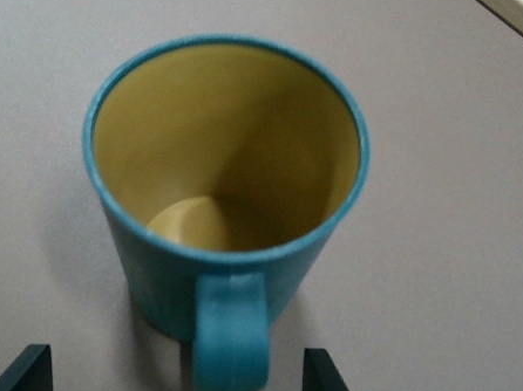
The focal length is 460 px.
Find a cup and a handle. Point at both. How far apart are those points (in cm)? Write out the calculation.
Cup: at (228, 145), depth ≈ 19.3 cm
Handle: at (230, 344), depth ≈ 11.0 cm
Difference across the image ≈ 5.9 cm
Depth difference = 19.3 − 11.0 = 8.3 cm
Straight-line distance = √(difference across the image² + depth difference²) = √(5.9² + 8.3²) = 10.2 cm
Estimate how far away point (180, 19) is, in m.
0.306
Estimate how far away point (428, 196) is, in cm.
23.6
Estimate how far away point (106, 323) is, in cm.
19.4
